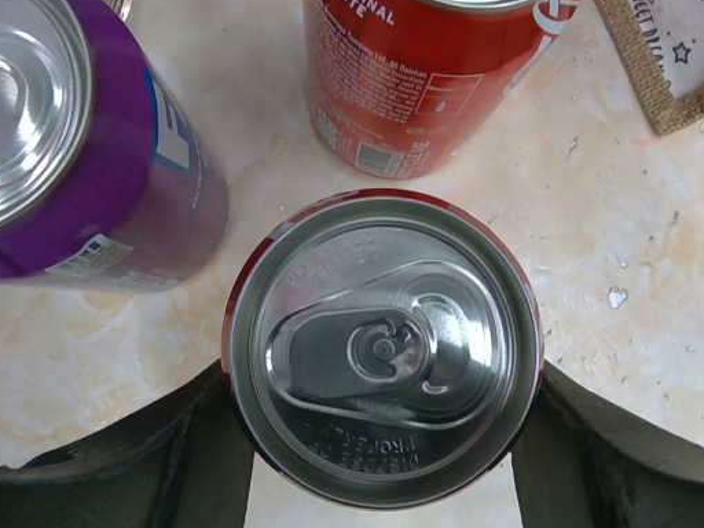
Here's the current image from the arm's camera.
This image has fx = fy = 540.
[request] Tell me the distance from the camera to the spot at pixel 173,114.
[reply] 130 millimetres
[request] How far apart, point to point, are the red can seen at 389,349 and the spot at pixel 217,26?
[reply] 169 millimetres
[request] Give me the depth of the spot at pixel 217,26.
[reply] 217 millimetres
